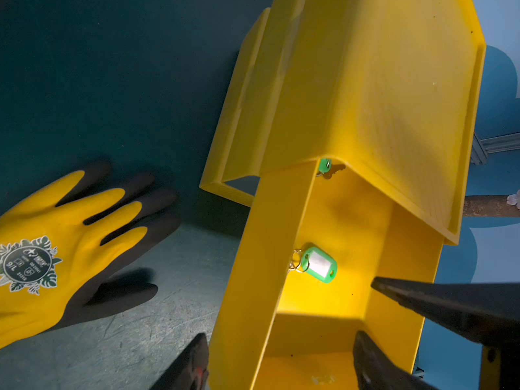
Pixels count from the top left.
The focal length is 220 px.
**Question:** Along the gripper's forward direction, how far do the fingertips have left to the green-tagged key at (319, 264), in centimeters? Round it. Answer in JSON.
**Answer:** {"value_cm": 9}

**Question:** Give the lateral move that would center the gripper on the green-tagged key at (319, 264). (in centimeters) Round it. Answer in JSON. Use signs: + is left.
**Answer:** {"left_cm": -3}

